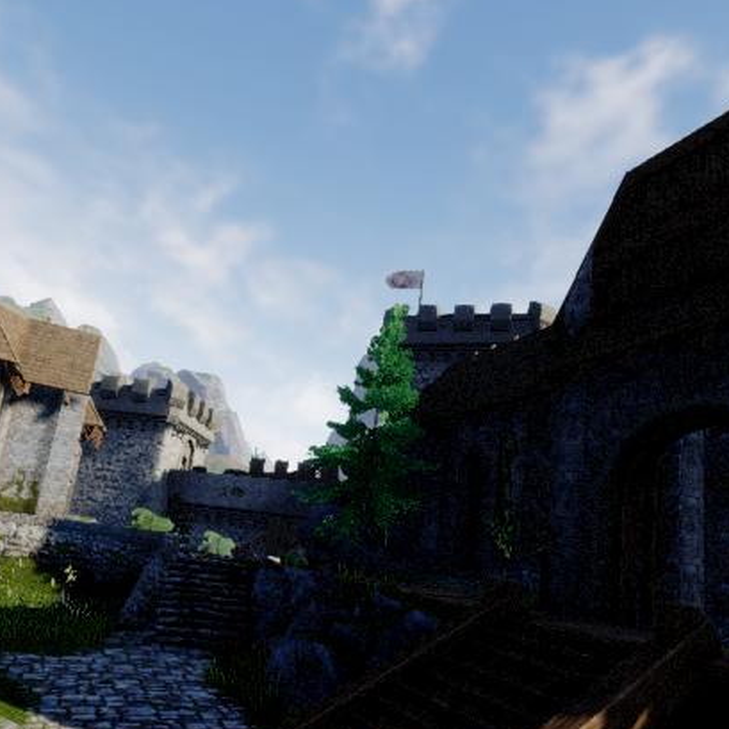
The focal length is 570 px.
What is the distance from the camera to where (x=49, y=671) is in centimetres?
939

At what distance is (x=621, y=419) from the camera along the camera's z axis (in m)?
10.9

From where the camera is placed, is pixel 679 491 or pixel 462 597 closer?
pixel 462 597

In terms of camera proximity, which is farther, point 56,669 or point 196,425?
point 196,425

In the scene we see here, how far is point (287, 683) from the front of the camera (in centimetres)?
883

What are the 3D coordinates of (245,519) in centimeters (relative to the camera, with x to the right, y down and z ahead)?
(-930, 1228, 4267)

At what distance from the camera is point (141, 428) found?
4435 centimetres

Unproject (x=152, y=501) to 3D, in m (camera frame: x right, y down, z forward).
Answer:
(-16.34, 10.81, 42.32)

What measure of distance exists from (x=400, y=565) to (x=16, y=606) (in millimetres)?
11599

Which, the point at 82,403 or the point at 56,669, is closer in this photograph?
the point at 56,669

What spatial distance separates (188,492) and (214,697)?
3706 cm

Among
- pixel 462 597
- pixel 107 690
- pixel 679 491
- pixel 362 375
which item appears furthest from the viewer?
pixel 362 375

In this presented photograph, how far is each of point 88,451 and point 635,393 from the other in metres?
43.3

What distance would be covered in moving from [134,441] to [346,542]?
31.2m

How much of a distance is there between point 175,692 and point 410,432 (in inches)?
469

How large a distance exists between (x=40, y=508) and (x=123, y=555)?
20.0 ft

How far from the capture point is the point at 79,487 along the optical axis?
43091mm

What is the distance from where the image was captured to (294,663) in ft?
29.3

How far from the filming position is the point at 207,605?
14291 millimetres

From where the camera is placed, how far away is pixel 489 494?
17974 millimetres

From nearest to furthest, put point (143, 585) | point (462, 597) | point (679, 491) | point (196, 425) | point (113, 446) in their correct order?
point (462, 597) < point (679, 491) < point (143, 585) < point (113, 446) < point (196, 425)

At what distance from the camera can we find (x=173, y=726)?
24.2ft

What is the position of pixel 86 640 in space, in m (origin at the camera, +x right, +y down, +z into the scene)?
(-6.24, 6.24, 11.88)
